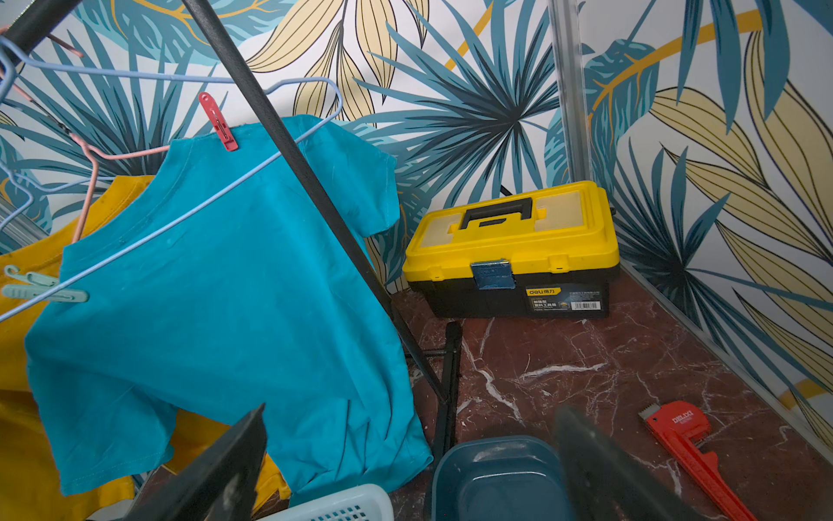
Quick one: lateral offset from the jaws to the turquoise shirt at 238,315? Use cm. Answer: 22.8 cm to the left
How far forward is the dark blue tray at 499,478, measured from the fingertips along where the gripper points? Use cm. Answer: 16.7 cm
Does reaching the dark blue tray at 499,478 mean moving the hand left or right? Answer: Right
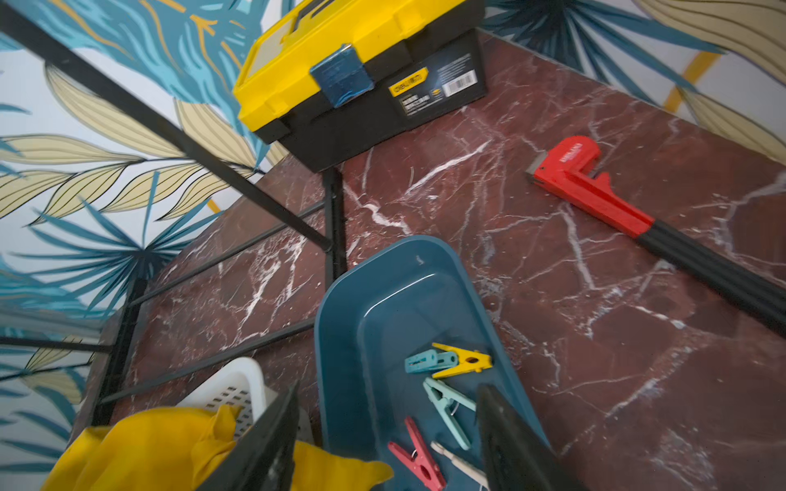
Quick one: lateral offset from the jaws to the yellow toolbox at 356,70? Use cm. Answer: 4.1 cm to the left
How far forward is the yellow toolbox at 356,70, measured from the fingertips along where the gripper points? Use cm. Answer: 34.2 cm
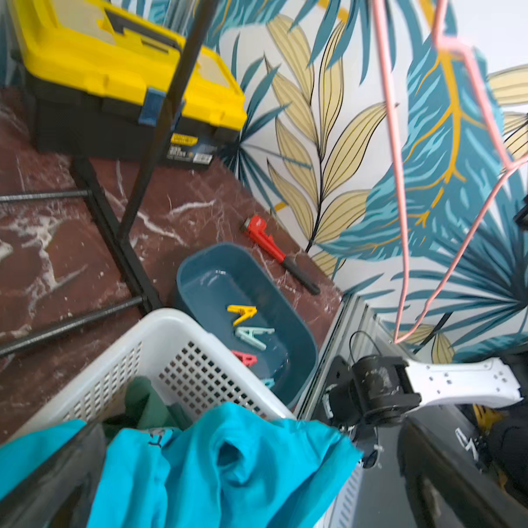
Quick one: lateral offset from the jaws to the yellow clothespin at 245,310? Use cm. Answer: 1.1 cm to the left
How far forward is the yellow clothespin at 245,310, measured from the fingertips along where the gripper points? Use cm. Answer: 36.2 cm
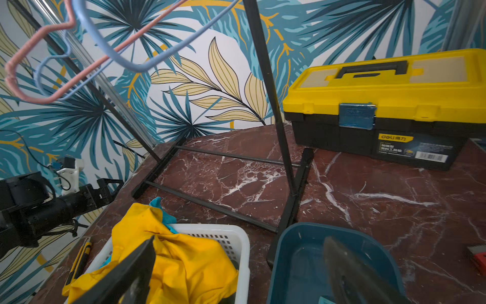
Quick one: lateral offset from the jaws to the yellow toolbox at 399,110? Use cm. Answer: 29.8 cm to the right
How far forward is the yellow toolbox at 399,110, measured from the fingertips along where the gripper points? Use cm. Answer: 25.7 cm
